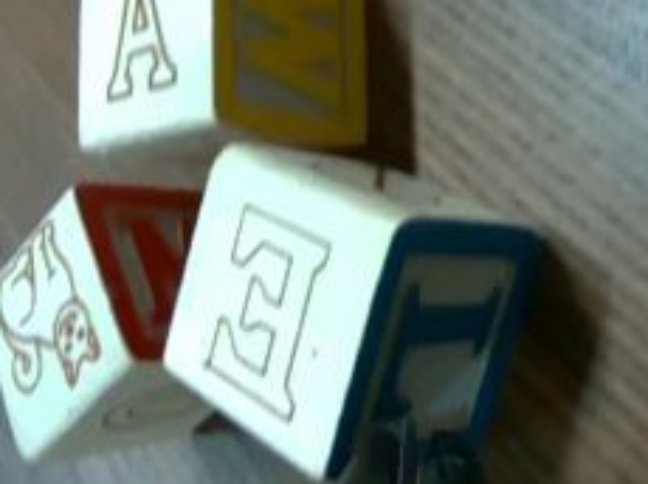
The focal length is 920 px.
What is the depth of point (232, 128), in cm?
11.5
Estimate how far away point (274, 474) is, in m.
0.142
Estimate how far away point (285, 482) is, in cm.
14.0
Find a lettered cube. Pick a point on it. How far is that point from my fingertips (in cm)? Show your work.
Where the fingertips would meet: pixel (414, 473), depth ≈ 9.5 cm
Lettered cube: pixel (77, 305), depth ≈ 12.5 cm
Forward = object depth - fingertip depth = 12.5 - 9.5 = 3.0 cm
Right of the fingertips ≈ -4.6 cm
Down from the fingertips ≈ -1.2 cm
Straight-line distance = √(forward² + right² + down²) = √(3.0² + (-4.6)² + (-1.2)²) = 5.6 cm
